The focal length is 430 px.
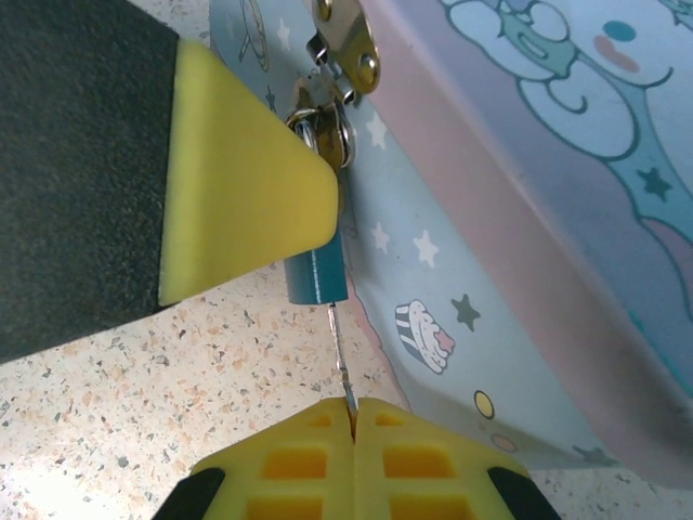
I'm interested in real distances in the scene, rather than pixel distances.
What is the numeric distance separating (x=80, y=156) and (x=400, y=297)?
65 mm

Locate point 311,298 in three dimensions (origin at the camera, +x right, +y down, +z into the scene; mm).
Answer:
(-8, 7, 92)

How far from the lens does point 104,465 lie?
0.489 ft

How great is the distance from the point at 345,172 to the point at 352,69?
0.98 inches

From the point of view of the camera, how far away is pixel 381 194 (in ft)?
0.290

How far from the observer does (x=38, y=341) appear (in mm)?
49

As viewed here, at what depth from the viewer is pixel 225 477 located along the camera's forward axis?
6.2 centimetres

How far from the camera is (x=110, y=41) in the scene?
0.050 m

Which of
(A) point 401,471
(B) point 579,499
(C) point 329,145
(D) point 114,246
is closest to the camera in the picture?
(D) point 114,246

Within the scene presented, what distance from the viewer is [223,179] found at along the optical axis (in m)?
0.059

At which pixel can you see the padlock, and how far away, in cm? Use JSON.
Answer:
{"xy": [316, 276], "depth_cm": 9.0}

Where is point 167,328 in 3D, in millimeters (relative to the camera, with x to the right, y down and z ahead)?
(-70, 25, 163)

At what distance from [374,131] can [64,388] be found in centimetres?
15.3

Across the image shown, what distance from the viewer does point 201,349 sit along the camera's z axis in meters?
0.161

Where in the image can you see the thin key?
(341, 359)

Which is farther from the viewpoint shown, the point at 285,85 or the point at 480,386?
the point at 285,85

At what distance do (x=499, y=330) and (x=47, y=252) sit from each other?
6.4 centimetres

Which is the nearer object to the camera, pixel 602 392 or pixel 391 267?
pixel 602 392

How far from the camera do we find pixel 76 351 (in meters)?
0.162
